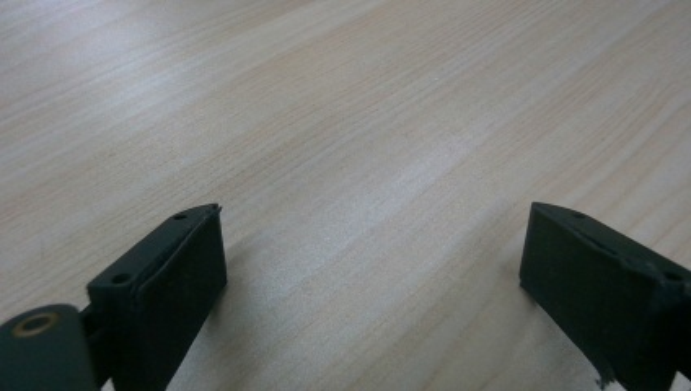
(1) Which is further off, pixel x=388, y=87 or pixel x=307, y=209?
Solution: Pixel x=388, y=87.
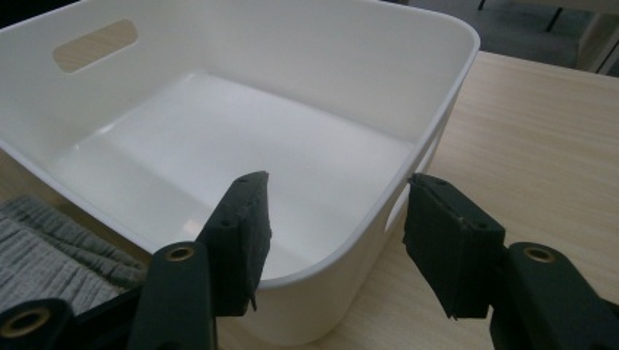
(2) Which is further off, pixel x=108, y=250 or pixel x=294, y=115?
Solution: Pixel x=294, y=115.
